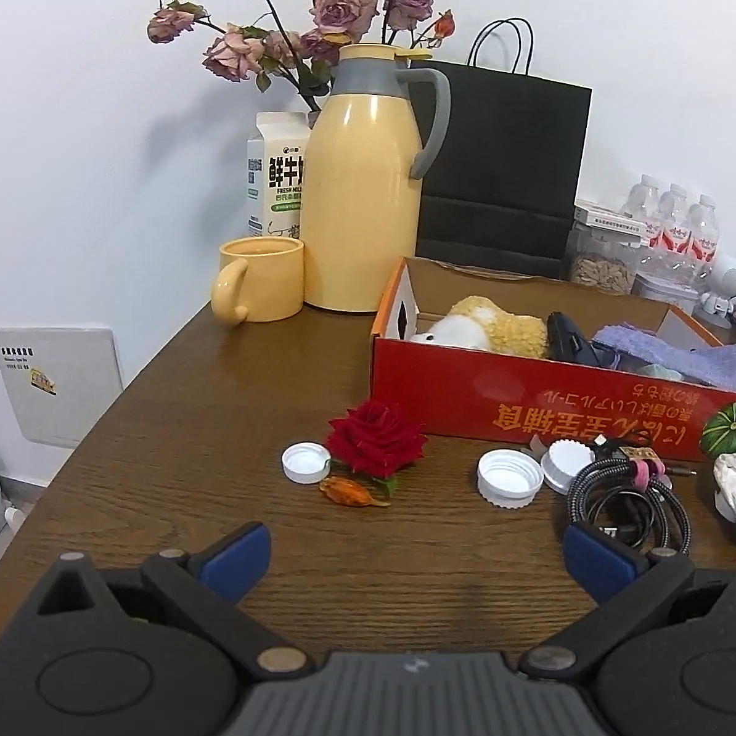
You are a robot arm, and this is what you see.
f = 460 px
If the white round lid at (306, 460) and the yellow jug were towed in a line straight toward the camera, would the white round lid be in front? yes
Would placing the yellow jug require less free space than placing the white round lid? no
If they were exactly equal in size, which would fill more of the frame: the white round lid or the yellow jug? the white round lid
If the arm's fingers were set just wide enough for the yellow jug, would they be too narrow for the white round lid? no
